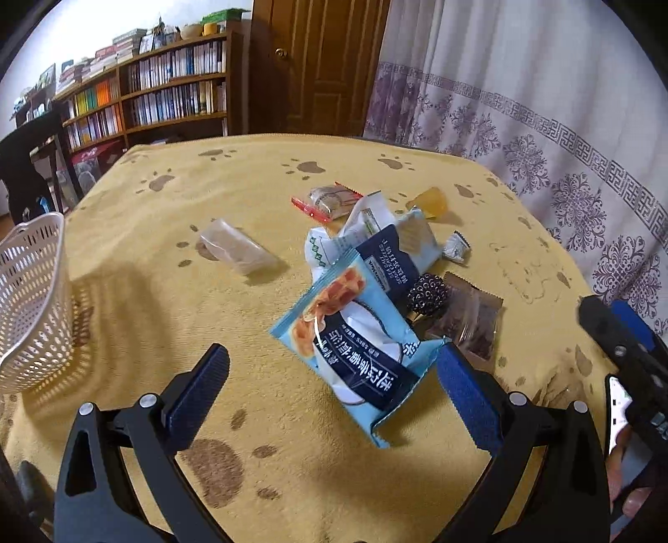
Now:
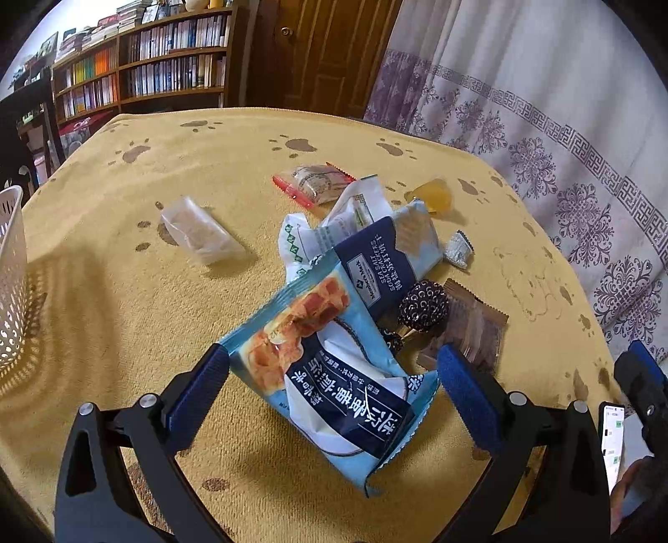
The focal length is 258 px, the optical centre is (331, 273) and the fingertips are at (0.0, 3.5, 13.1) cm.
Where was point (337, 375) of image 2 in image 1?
[353, 342]
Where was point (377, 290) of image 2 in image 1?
[387, 283]
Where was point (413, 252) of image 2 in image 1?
[415, 252]
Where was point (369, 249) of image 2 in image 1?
[378, 251]
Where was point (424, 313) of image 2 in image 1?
[429, 301]
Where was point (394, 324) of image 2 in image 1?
[405, 310]
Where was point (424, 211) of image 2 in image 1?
[422, 218]
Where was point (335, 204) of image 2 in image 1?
[348, 218]
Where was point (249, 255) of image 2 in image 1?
[280, 264]
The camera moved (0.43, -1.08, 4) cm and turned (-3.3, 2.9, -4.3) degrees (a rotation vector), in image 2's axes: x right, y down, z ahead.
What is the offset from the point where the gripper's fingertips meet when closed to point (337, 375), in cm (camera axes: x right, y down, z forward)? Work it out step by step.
Same point in image 1: (353, 342)
Lens distortion: small
Without the rotation = (353, 342) rotated by (3.3, -2.9, 4.3) degrees = (335, 327)
Shift in y = 327 - 375 = -48 px
Pixels from centre = 327 - 273 = 54 px
Depth = (focal length × move down - pixels from centre × move ahead) / shift = (258 × (-1.08) - 54 × 4) / (-48) = (-278.64 - 216) / (-48) = -494.64 / (-48) = 10.3 cm
Right of the camera ≈ 0.3 cm
Down from the camera ≈ 4.3 cm
Offset = (right, down, depth) - fingertips = (0.3, 4.3, 10.3) - (0.0, 3.5, 13.1) = (0.3, 0.8, -2.8) cm
Between the fingers? maybe
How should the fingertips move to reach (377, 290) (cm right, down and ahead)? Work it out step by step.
Same point in image 1: (387, 283)
Lens distortion: small
Without the rotation = (387, 283) rotated by (3.3, -2.9, 4.3) degrees = (373, 272)
Shift in y = 272 - 290 = -18 px
Pixels from centre = 272 - 273 = -1 px
Depth = (focal length × move down - pixels from centre × move ahead) / shift = (258 × (-1.08) - (-1) × 4) / (-18) = (-278.64 - (-4)) / (-18) = -274.64 / (-18) = 15.3 cm
Right of the camera = (x - centre x) × depth / focal length = (377 - 331) × 15.3 / 258 = 2.7 cm
Down from the camera = (y - centre y) × depth / focal length = (290 - 273) × 15.3 / 258 = 1.0 cm
Offset = (right, down, depth) - fingertips = (2.7, 1.0, 15.3) - (0.0, 3.5, 13.1) = (2.7, -2.5, 2.2) cm
Between the fingers? no
